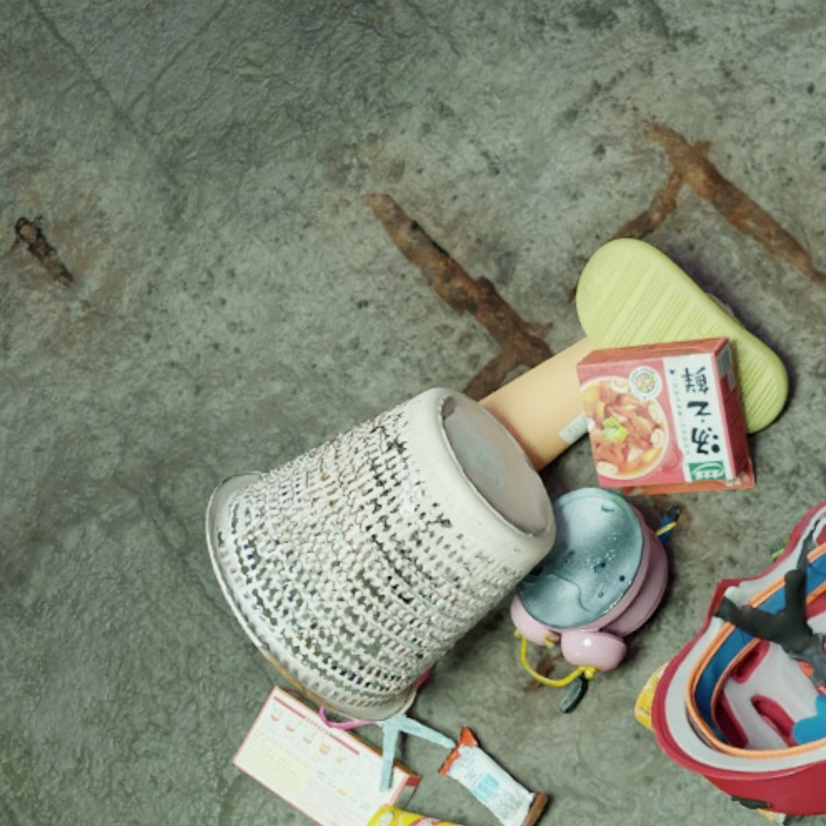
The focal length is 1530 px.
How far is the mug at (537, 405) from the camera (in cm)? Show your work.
Edges: (484, 408), (590, 340)
Physical size across the line of sight ≈ 10.3 cm
Size in the image = √((590 - 484)² + (408 - 340)²) = 126 px
Distance from the camera = focal length × physical size / size in the image = 1530 × 10.3 / 126 = 125.1 cm
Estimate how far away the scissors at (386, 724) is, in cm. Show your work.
Edges: (319, 712), (433, 670)
Physical size across the line of sight ≈ 10.0 cm
Size in the image = √((433 - 319)² + (712 - 670)²) = 121 px
Distance from the camera = focal length × physical size / size in the image = 1530 × 10.0 / 121 = 126.4 cm
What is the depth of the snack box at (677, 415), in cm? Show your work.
Edges: (584, 413), (745, 413)
Physical size across the line of sight ≈ 12.4 cm
Size in the image = 745 - 584 = 161 px
Distance from the camera = focal length × physical size / size in the image = 1530 × 12.4 / 161 = 117.8 cm
